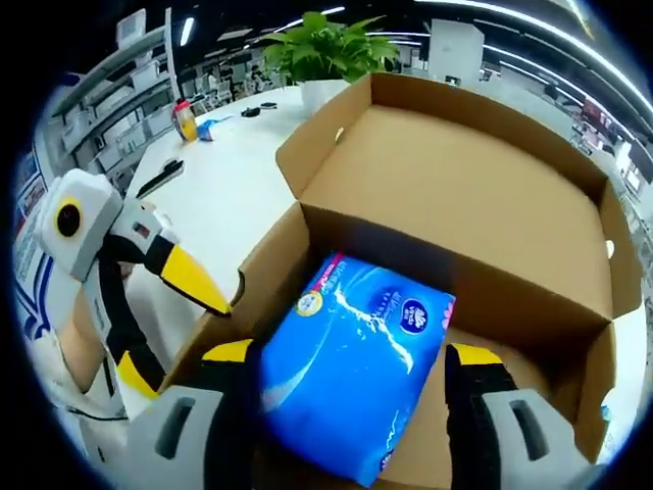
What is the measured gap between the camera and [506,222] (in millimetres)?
115

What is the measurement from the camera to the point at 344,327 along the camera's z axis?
11.6 cm

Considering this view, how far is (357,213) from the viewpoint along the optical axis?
0.421ft

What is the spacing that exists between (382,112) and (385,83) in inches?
1.37

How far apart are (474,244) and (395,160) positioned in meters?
0.083

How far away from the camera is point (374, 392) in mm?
92

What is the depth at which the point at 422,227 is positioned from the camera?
0.394 ft

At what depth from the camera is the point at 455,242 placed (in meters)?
0.113

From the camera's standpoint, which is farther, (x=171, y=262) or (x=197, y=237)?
(x=197, y=237)

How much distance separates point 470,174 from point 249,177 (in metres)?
0.341

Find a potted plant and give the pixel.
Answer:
(328, 51)

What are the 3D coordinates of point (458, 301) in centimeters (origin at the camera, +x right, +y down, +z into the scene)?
(8.4, 3.8, 13.8)

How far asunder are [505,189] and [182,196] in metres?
0.482

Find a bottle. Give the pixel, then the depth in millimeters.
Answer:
(185, 119), 498 millimeters

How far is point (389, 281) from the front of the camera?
13.5 cm

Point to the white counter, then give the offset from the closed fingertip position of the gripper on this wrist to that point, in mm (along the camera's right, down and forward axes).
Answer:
(220, 193), offset (-219, -151, 184)

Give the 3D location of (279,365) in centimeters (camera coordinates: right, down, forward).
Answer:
(-3.5, 6.3, 10.0)

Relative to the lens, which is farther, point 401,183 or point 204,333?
point 401,183

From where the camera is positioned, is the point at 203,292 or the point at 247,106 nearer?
the point at 203,292

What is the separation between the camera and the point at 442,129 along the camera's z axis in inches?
6.30
